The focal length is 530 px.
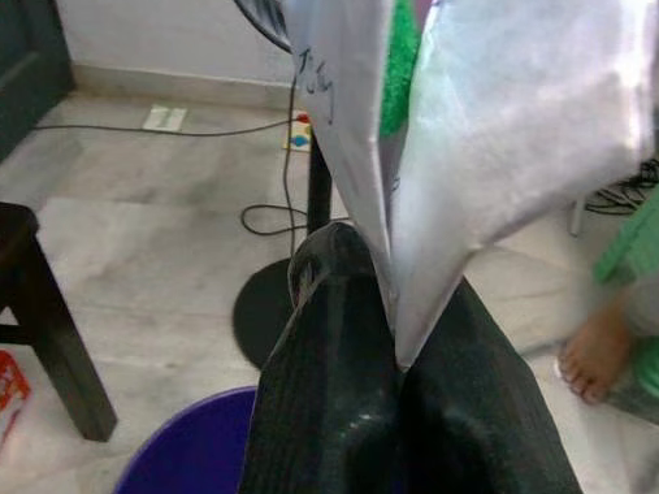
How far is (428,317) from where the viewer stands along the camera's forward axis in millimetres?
62

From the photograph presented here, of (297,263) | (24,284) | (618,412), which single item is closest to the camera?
(297,263)

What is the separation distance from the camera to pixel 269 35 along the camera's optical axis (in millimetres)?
509

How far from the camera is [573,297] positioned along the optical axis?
3.414 ft

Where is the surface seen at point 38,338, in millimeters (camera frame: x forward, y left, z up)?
(624, 337, -106)

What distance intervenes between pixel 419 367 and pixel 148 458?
0.49m

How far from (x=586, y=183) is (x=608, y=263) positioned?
112.8cm

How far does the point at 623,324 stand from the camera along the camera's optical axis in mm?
878

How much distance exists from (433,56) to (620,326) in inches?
37.63

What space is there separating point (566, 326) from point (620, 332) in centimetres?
11.7

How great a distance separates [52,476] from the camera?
2.551 ft

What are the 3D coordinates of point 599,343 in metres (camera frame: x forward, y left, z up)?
(0.898, -0.458, -0.164)

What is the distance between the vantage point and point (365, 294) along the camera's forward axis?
2.61 inches

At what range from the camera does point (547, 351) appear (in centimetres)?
94.9

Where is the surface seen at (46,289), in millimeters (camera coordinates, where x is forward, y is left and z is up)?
(582, 307, -46)

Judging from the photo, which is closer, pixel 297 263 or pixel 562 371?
pixel 297 263

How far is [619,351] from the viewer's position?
0.88 metres

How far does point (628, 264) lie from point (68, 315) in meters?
0.95

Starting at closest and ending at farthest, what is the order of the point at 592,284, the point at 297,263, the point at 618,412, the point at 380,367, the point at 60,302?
the point at 380,367, the point at 297,263, the point at 60,302, the point at 618,412, the point at 592,284

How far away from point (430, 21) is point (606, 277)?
1.14 m

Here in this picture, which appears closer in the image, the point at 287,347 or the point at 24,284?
the point at 287,347

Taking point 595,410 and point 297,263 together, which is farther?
point 595,410

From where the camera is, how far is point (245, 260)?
1056mm
